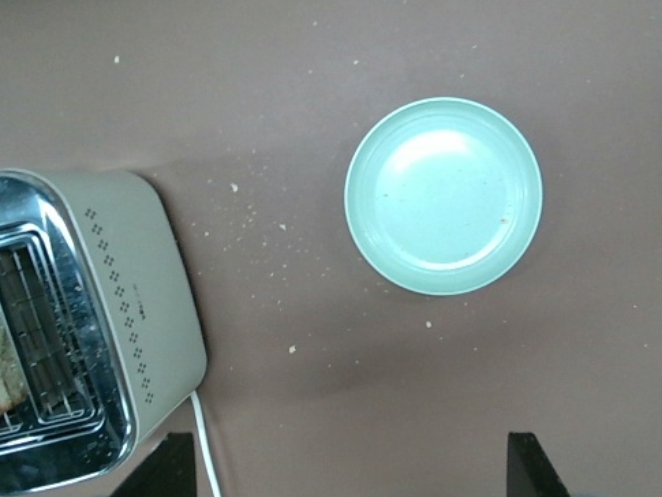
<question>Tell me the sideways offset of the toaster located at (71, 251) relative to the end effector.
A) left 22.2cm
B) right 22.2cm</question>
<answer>A) left 22.2cm</answer>
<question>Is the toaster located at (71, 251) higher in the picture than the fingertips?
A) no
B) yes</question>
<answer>B) yes</answer>
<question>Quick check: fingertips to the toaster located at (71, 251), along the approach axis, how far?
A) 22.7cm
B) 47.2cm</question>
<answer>A) 22.7cm</answer>
